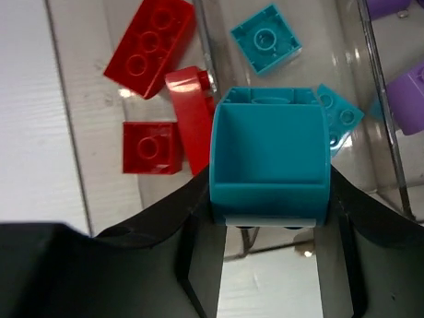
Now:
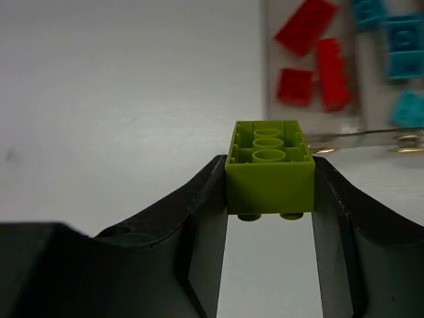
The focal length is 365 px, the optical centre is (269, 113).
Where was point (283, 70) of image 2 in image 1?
[127, 125]
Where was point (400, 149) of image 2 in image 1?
hidden
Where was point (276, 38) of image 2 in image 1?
[107, 71]
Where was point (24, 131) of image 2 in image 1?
out of view
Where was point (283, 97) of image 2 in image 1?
[133, 169]
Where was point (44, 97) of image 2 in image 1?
out of view
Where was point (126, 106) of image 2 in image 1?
out of view
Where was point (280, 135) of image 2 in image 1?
moved
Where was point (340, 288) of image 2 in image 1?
on the gripper
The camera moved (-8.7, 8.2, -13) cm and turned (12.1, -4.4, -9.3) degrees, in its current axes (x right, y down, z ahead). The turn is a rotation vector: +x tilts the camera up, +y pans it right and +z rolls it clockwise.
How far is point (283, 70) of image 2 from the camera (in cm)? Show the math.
Same point in image 1: (127, 125)
Lens distortion: small
Without the rotation = (127, 125) rotated by (-12.1, 4.4, 9.3) degrees = (149, 181)
Parallax in x = 149 - 283 = -134 px
Pixels from centre = 149 - 269 = -120 px
Depth = (focal length * move right - pixels from centre * move ahead) / parallax = (365 * (-8.7) - (-120) * (-13)) / (-134) = (-3175.5 - 1560) / (-134) = -4735.5 / (-134) = 35.3 cm
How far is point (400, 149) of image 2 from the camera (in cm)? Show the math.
Same point in image 1: hidden, so can't triangulate
Depth ~ 33.0 cm
